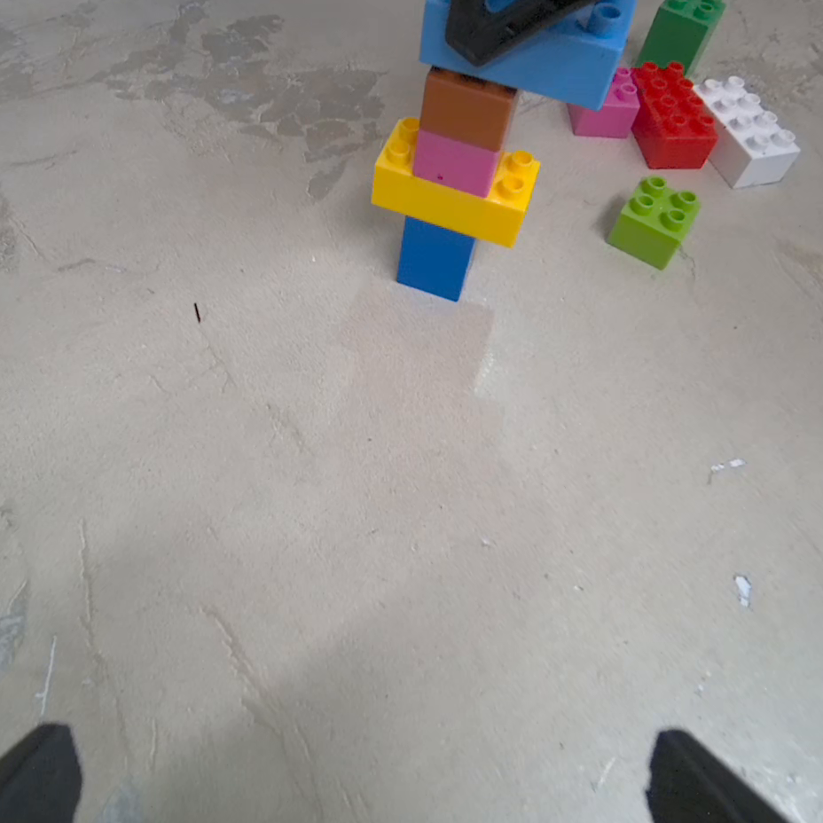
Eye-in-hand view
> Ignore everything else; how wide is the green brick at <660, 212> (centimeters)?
3.1cm
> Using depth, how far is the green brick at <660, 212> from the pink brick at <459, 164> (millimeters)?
124mm
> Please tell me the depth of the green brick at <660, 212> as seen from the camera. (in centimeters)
29.1cm
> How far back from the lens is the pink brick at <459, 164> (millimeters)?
229mm
